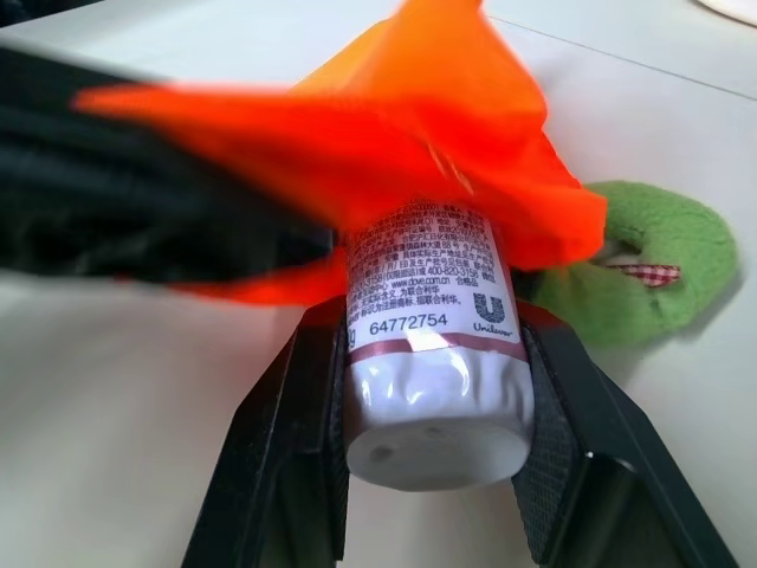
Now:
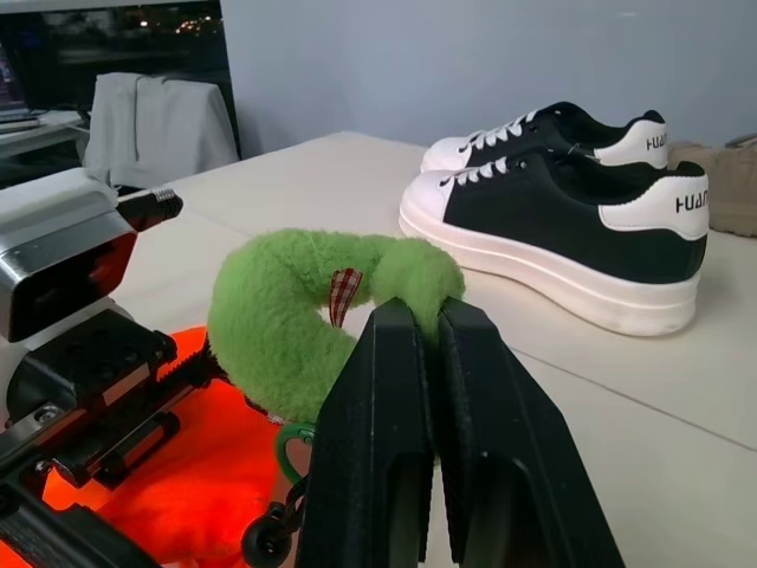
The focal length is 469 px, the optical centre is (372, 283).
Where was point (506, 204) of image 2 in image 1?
out of view
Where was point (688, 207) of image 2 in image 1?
out of view
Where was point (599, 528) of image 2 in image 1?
on the gripper
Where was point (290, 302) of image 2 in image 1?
moved
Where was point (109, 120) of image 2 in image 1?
out of view
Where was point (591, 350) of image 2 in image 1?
out of view
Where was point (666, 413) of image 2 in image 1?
out of view
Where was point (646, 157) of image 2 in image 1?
out of view
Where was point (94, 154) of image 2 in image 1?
out of view
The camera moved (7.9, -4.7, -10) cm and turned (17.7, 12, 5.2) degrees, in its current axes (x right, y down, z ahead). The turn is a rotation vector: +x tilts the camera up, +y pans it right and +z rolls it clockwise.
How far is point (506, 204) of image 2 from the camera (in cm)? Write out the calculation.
Match in image 1: out of view, so can't triangulate
Estimated depth ≈ 36.6 cm
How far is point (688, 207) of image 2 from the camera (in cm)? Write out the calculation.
Match in image 1: out of view, so can't triangulate
Estimated depth ≈ 30.2 cm
